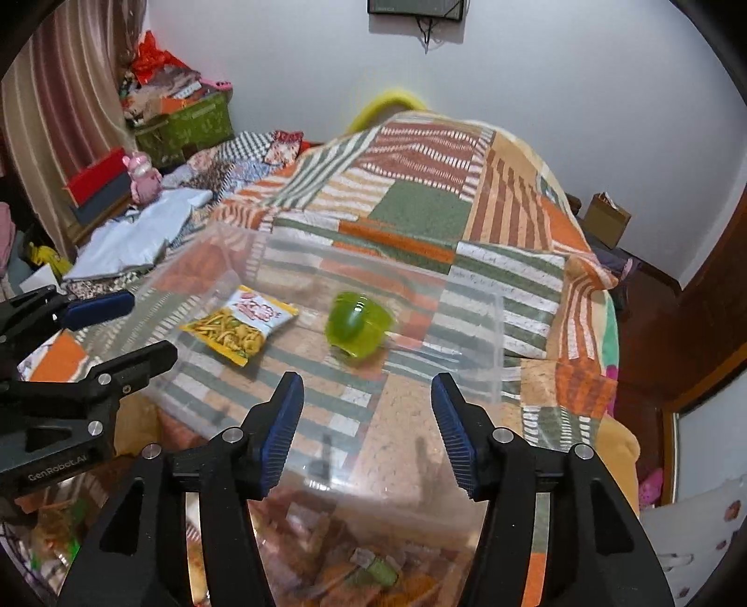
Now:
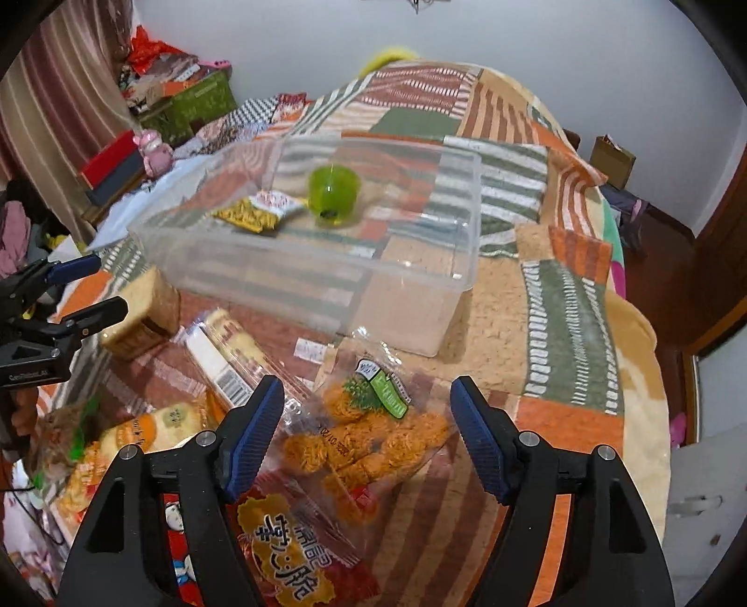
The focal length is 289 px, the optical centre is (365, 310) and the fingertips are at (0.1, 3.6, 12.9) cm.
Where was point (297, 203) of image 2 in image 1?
[284, 315]
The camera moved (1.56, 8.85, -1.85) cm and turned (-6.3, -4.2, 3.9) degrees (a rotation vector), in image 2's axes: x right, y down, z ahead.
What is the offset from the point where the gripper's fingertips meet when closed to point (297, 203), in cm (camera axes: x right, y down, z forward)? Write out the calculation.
Same point in image 1: (284, 315)
Lens distortion: too large to triangulate
Depth by eye: about 27.3 cm
Right of the camera: about -6.9 cm
Down from the camera: about -10.8 cm
Offset = (right, down, depth) - fingertips = (-6.9, -10.8, 27.3) - (0.1, 3.6, 12.9) = (-7.0, -14.4, 14.4) cm
Between the fingers? no
